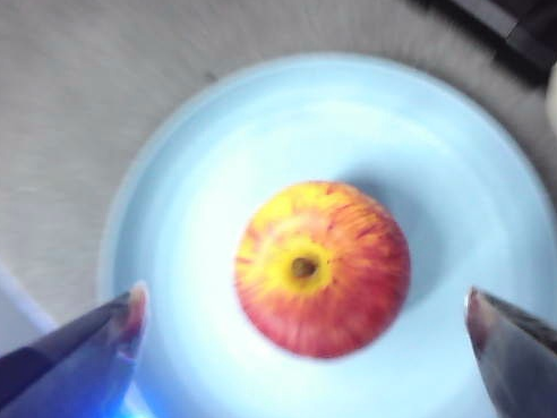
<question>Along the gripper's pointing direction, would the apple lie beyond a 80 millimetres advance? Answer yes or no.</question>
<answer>no</answer>
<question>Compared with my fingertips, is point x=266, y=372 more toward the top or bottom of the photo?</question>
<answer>Point x=266, y=372 is nearer the bottom of the photo than the fingertips.</answer>
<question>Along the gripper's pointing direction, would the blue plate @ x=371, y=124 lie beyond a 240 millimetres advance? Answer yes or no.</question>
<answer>no</answer>
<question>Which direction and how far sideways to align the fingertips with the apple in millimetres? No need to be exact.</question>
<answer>Roughly 5 millimetres right.</answer>
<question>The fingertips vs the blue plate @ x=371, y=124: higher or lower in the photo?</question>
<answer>The fingertips are lower in the photo.</answer>
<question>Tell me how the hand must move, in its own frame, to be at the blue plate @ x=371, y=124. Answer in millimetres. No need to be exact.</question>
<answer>It's 30 millimetres right, 21 millimetres up and 119 millimetres forward.</answer>
